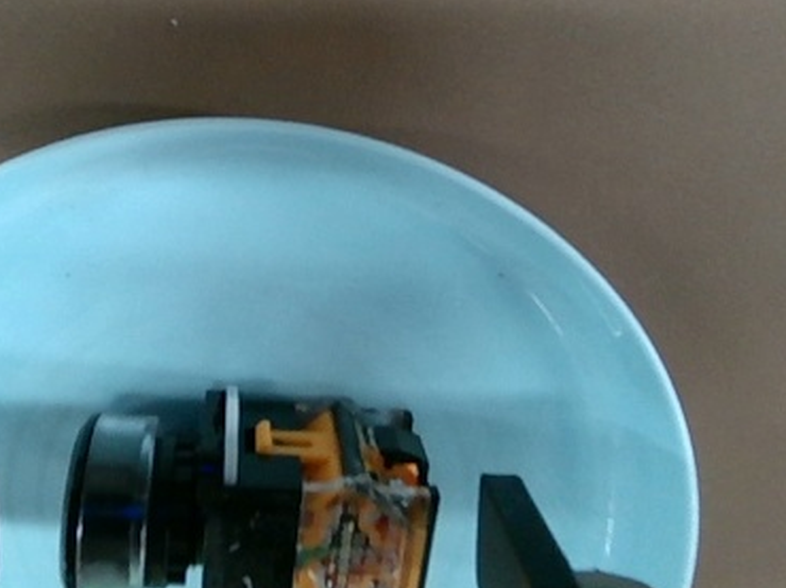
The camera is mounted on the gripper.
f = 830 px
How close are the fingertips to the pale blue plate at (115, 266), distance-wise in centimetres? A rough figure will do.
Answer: 5
